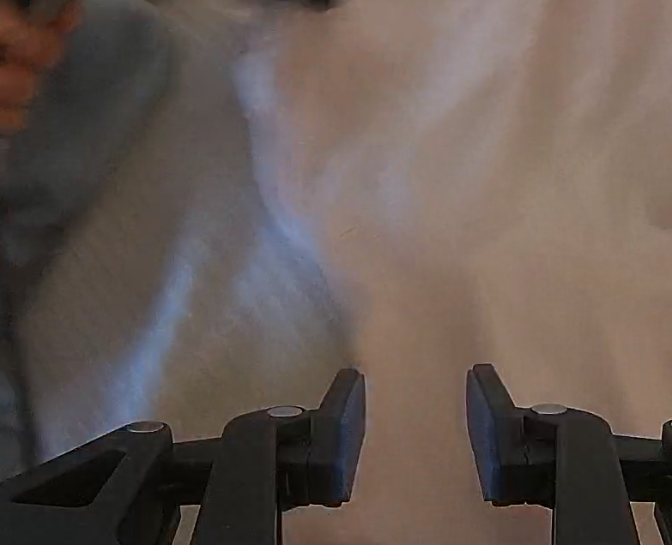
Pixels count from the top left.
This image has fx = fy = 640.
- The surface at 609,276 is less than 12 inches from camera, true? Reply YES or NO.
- YES.
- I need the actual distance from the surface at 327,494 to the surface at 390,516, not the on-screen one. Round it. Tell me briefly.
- Around 4 inches, point to point.
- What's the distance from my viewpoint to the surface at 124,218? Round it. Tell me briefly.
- The camera is 12 inches from the surface at 124,218.
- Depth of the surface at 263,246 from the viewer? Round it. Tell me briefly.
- Estimated at 11 inches.
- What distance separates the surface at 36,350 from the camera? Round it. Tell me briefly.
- Somewhere near 12 inches.
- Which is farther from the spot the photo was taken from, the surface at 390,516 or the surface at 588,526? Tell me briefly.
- Probably the surface at 390,516.
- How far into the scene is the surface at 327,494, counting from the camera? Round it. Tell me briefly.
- 4 inches.
